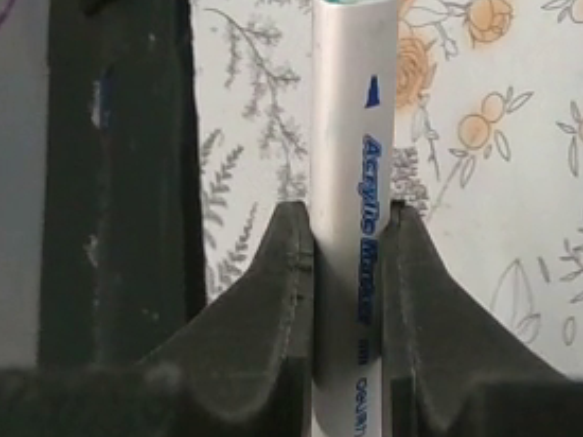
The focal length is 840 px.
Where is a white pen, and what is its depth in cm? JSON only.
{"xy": [355, 3], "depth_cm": 11.0}
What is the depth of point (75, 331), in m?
0.403
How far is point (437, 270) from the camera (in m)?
0.109
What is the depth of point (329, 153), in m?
0.116
